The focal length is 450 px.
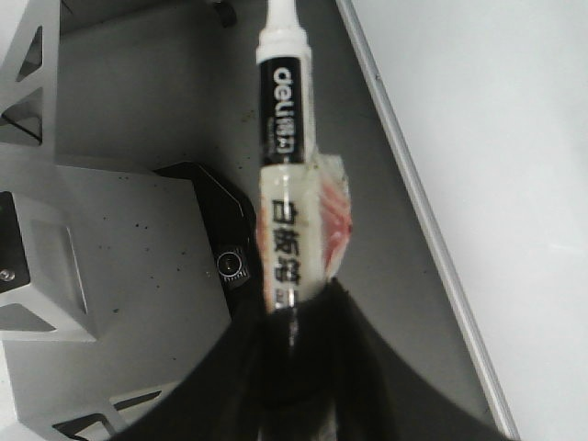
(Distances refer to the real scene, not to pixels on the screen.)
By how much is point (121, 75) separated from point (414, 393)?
43.59 inches

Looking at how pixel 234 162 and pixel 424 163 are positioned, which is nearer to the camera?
pixel 424 163

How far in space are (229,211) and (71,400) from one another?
1.640ft

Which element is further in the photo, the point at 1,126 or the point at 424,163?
the point at 1,126

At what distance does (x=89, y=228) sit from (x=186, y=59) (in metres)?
0.62

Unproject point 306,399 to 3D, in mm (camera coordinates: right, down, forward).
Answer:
(2, 39, 95)

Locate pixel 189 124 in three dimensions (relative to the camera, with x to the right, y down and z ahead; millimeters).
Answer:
(-242, -194, 1011)

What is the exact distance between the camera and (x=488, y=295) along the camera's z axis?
354 mm

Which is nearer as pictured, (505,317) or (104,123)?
(505,317)

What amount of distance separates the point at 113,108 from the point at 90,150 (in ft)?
0.35

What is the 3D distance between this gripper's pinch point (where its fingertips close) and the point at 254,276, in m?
0.75

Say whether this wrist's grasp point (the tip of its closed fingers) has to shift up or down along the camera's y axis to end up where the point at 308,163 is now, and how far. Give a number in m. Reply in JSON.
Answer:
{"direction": "up", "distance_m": 0.044}

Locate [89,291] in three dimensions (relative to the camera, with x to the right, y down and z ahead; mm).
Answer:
(-233, 91, 508)

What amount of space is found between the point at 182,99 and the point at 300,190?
3.208 ft

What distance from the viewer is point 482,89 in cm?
33.3

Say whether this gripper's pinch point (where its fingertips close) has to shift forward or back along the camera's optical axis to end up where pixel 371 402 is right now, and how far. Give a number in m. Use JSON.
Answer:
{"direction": "back", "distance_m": 0.045}

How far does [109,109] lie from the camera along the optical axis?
3.361ft

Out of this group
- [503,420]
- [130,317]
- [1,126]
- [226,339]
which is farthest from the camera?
[130,317]

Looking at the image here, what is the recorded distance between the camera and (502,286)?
1.124ft

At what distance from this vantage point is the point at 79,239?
0.53m

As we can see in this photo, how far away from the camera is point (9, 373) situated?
0.39m

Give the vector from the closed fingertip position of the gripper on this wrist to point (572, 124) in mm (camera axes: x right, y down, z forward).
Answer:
(171, -86, 166)

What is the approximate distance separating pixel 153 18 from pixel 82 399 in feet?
2.92

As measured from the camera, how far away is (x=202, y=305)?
0.72 metres

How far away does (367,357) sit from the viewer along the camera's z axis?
0.08m

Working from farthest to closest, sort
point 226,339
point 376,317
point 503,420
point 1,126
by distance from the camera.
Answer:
point 376,317
point 1,126
point 503,420
point 226,339

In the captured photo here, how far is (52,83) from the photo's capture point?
1.512 ft
